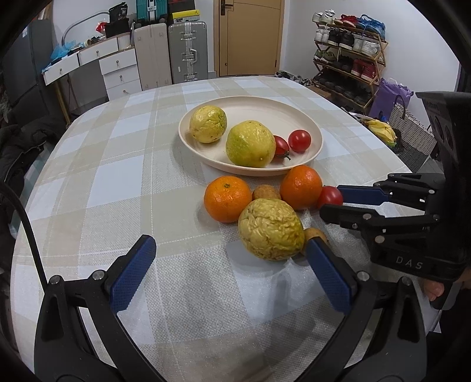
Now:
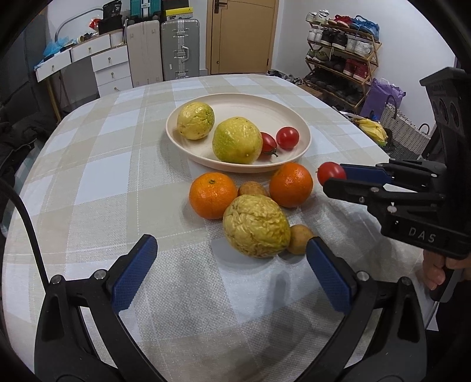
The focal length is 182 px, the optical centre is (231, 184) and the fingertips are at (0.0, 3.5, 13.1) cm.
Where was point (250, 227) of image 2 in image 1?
[266, 231]
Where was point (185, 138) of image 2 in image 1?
[198, 141]
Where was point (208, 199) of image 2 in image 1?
[223, 203]
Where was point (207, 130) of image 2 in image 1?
[220, 133]
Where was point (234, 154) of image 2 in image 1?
[248, 157]
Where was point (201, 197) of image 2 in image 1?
[217, 200]
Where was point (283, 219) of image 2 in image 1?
[298, 223]
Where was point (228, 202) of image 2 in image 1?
[243, 205]
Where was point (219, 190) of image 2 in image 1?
[235, 194]
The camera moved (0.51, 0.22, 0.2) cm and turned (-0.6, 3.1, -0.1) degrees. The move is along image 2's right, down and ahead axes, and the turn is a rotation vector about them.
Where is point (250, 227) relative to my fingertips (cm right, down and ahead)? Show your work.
Match in image 1: (266, 231)
Lens distortion: small
Corrected for the turn = (266, 231) rotated by (0.6, -3.1, 0.1) degrees = (256, 229)
Parallax in x = 256 − 250 = 6 px, too small to triangulate
Estimated depth ≈ 13.5 cm
Right of the camera = (x − centre x) × depth ÷ focal length = (250 − 231) × 13.5 ÷ 182 = 1.4 cm
Down from the camera = (y − centre y) × depth ÷ focal length = (227 − 184) × 13.5 ÷ 182 = 3.2 cm
From the fingertips = (right, down, depth) − fingertips = (1.4, 3.2, 13.5) − (0.0, 3.5, 13.1) = (1.4, -0.3, 0.4) cm
Would closing now pinch that exact spot? yes
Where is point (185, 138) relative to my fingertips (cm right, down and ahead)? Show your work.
Match in image 1: (198, 141)
Lens distortion: small
Corrected for the turn = (198, 141) rotated by (0.6, -3.1, 0.1) degrees = (188, 138)
Parallax in x = 188 − 185 = 3 px, too small to triangulate
Estimated depth ≈ 27.3 cm
Right of the camera ≈ -7.1 cm
Down from the camera ≈ -7.3 cm
From the fingertips = (right, down, depth) − fingertips = (-7.1, -7.3, 27.3) − (0.0, 3.5, 13.1) = (-7.1, -10.8, 14.2) cm
Would closing now pinch that exact spot? no
